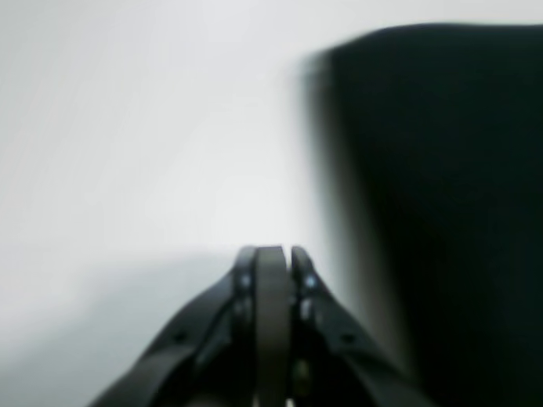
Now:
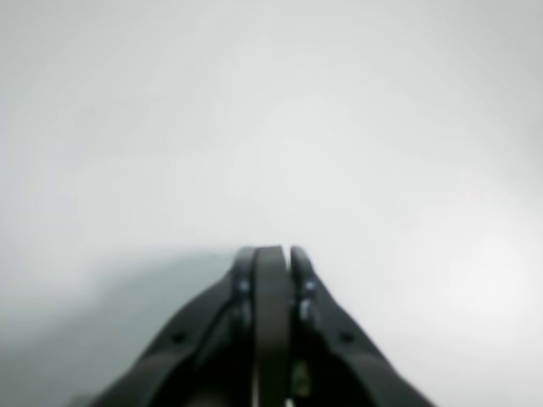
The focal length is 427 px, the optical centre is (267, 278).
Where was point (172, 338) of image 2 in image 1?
on the gripper
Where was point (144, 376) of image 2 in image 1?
on the gripper
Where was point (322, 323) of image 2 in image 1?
on the gripper
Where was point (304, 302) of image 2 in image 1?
on the gripper
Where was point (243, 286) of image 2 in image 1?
on the gripper
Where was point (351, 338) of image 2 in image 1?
on the gripper
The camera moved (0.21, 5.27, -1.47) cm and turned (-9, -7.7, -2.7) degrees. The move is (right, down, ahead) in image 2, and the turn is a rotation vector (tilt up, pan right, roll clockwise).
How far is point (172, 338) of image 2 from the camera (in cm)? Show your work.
Same point in image 1: it moves with the camera, so can't triangulate
Depth by eye ≈ 8.6 cm
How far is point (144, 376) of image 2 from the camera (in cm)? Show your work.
Same point in image 1: it moves with the camera, so can't triangulate
Depth by eye ≈ 7.4 cm
